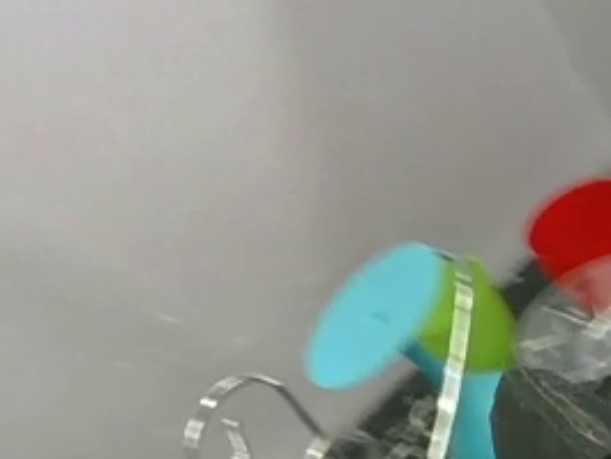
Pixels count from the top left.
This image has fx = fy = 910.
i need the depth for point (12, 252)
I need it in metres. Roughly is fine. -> ~0.76 m
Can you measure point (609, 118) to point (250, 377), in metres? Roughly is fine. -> ~0.47 m
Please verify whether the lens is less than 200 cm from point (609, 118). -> yes
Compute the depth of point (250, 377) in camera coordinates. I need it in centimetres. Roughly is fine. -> ~86 cm
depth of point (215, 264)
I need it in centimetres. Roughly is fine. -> ~84 cm
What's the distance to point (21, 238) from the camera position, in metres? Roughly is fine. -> ~0.76 m
